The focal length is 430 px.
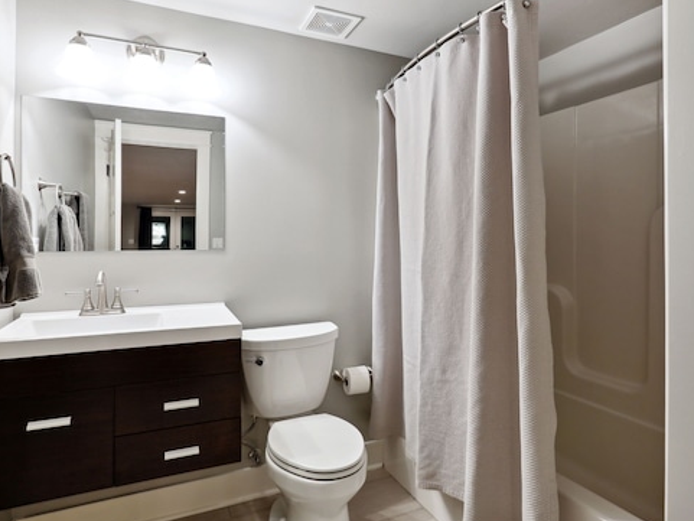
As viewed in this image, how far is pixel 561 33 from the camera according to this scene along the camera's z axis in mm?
2040

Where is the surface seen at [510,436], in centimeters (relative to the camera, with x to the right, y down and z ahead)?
(55, 59, 144)

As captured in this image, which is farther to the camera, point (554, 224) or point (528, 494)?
point (554, 224)

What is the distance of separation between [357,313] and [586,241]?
1233 millimetres

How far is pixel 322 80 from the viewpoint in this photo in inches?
91.3

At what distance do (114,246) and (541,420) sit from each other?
1887mm

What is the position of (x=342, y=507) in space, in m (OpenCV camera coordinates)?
(-0.01, 0.95, 1.68)

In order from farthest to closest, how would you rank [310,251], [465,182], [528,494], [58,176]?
1. [310,251]
2. [58,176]
3. [465,182]
4. [528,494]

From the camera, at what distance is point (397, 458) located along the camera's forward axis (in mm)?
2353

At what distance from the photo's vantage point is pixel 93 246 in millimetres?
1983

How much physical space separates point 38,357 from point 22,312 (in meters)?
0.52

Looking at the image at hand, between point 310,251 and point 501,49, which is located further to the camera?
point 310,251

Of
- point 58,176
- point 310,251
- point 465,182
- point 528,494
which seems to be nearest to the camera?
point 528,494

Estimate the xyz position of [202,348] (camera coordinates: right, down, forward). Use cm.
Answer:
(-56, 34, 171)

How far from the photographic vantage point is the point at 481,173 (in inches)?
55.2

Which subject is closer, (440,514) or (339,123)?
(440,514)

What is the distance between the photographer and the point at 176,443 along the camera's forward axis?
1.70 m

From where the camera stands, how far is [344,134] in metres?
2.38

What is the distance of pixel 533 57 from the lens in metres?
1.30

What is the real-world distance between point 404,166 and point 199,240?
41.7 inches

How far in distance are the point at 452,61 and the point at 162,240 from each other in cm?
152

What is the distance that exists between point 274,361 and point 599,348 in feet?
4.87

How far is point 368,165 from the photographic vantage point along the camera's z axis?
2.44 meters
